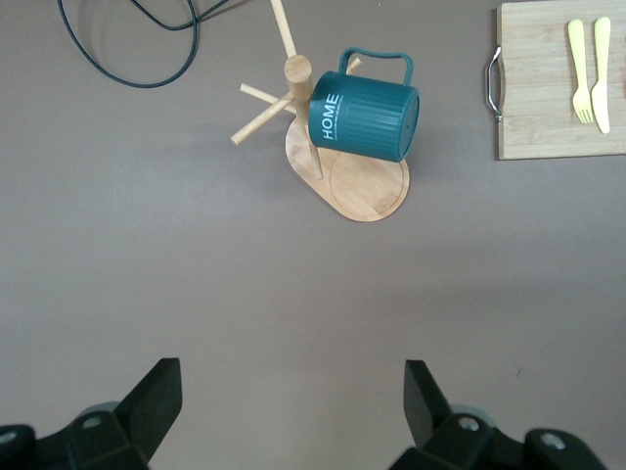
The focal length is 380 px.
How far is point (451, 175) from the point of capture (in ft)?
2.040

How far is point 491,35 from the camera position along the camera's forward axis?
0.604 metres

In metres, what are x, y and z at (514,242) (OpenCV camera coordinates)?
(0.331, 0.005, 0.628)

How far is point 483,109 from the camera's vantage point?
61.3cm

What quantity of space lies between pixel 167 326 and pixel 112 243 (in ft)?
0.556

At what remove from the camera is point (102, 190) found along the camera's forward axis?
2.085ft

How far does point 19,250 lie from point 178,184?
30.1 centimetres

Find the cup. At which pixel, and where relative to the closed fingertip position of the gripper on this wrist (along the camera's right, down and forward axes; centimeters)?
(364, 117), offset (5.7, -18.0, 20.4)

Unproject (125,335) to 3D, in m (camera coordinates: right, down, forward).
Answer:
(-0.330, 0.166, 0.653)

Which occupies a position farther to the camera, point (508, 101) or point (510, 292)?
point (510, 292)

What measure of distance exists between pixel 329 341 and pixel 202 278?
0.786 feet

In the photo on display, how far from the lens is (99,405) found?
66.3cm

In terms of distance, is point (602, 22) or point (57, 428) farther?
point (57, 428)

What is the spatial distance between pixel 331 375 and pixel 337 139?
0.426 metres

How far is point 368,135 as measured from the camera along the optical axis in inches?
14.72

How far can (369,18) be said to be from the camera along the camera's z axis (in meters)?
0.607

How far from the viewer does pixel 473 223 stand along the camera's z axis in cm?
62.7
